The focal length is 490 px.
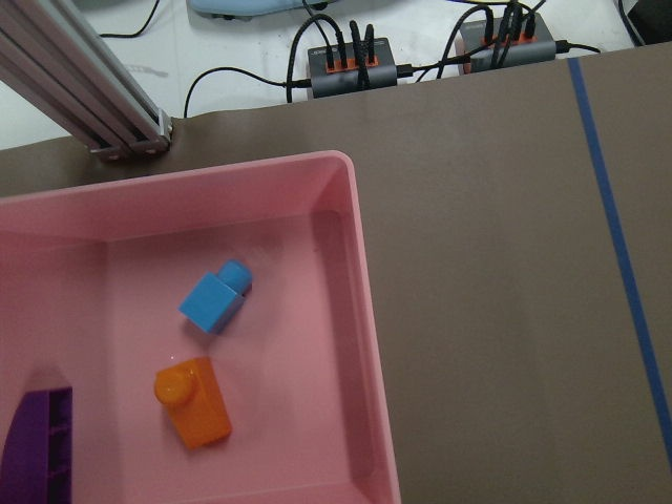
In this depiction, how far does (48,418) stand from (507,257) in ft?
1.259

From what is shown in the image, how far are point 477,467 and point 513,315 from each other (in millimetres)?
123

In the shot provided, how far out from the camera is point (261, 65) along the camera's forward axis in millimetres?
573

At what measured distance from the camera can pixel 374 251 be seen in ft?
1.358

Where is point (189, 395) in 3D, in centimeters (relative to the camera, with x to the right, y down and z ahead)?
(-10.5, 10.3, 34.5)

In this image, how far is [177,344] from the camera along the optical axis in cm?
40.3

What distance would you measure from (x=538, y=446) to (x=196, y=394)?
264 millimetres

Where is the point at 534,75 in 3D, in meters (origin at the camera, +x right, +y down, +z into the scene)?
(0.180, -0.160, 0.442)

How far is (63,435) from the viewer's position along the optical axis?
1.257ft

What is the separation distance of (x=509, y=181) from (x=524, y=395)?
179 millimetres

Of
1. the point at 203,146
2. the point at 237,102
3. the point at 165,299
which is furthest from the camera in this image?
the point at 237,102

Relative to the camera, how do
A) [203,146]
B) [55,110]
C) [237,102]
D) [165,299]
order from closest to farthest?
[55,110] → [165,299] → [203,146] → [237,102]

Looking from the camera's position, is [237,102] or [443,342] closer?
[443,342]

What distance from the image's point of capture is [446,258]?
0.410 m

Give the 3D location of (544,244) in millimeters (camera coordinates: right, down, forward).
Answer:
(175, -5, 409)

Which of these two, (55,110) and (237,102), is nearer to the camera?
(55,110)

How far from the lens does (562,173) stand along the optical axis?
1.383 ft

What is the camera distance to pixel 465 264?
0.408 m

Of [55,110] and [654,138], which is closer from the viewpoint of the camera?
[55,110]

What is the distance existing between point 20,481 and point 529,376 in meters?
0.395

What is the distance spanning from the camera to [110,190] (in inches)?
13.08

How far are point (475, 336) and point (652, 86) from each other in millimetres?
280

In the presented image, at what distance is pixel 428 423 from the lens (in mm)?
383
